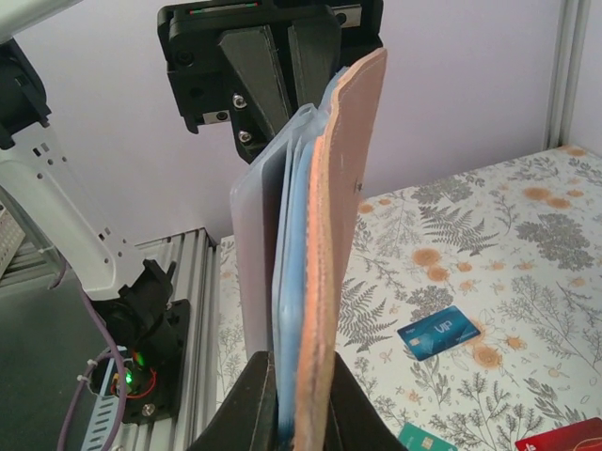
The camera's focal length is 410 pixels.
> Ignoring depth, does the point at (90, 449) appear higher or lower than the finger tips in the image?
lower
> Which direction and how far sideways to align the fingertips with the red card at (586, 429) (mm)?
267 right
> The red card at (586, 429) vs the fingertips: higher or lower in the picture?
lower
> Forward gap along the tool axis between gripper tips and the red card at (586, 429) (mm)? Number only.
193
